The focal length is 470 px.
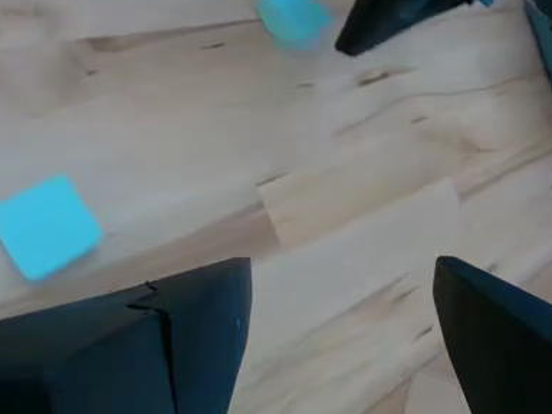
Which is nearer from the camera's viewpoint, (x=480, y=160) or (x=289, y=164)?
(x=289, y=164)

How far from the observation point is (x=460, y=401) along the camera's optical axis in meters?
0.256

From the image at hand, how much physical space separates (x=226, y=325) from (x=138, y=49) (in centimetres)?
18.6

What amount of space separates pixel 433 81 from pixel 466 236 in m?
0.114

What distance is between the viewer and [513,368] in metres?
0.072

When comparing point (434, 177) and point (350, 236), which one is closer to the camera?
point (350, 236)

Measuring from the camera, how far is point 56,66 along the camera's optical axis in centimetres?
21.2

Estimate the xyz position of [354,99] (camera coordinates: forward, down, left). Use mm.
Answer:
(291, -68, -50)

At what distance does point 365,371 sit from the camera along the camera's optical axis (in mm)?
256

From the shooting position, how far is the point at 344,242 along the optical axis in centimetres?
26.6

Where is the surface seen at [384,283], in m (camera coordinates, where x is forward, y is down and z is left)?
(0.274, 0.046, -0.065)

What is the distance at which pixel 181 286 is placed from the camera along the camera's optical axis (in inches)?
3.44

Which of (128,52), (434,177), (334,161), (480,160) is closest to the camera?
(128,52)

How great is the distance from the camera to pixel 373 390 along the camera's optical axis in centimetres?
25.6

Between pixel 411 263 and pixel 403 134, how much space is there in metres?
0.086

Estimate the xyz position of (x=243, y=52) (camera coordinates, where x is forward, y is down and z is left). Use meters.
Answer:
(0.259, -0.086, 0.018)

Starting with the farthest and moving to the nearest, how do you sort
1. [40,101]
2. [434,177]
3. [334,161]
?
[434,177] > [334,161] > [40,101]

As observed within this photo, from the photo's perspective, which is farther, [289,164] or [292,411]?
[289,164]

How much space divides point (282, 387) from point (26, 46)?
0.646ft

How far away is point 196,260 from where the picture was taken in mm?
224

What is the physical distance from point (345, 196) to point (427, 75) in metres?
0.125

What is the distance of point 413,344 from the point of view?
27.5 cm

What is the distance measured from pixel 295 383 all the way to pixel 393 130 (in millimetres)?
168
